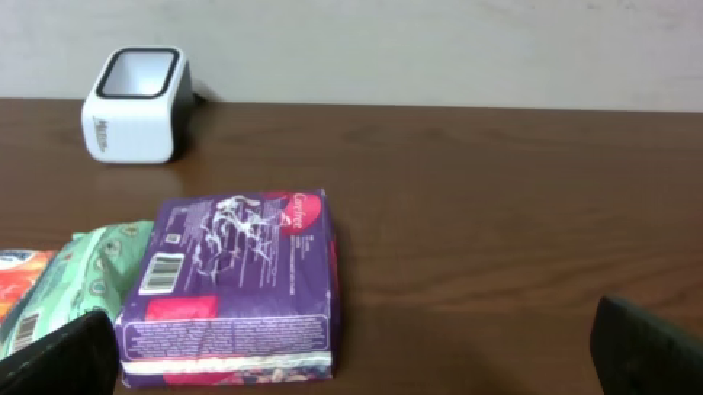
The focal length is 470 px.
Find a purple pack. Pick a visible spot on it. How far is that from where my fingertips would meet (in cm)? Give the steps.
Where the fingertips would meet: pixel (343, 348), depth ~ 9.5 cm
Purple pack: pixel (227, 321), depth ~ 24.2 cm
Ahead = object depth - fingertip depth = 24.2 - 9.5 = 14.7 cm
Right of the fingertips ~ -6.0 cm
Down from the fingertips ~ 4.1 cm
Distance = sqrt(ahead**2 + right**2 + down**2) = sqrt(14.7**2 + (-6.0)**2 + 4.1**2) = 16.4 cm
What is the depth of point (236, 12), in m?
0.55
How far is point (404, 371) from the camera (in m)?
0.28
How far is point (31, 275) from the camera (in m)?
0.30
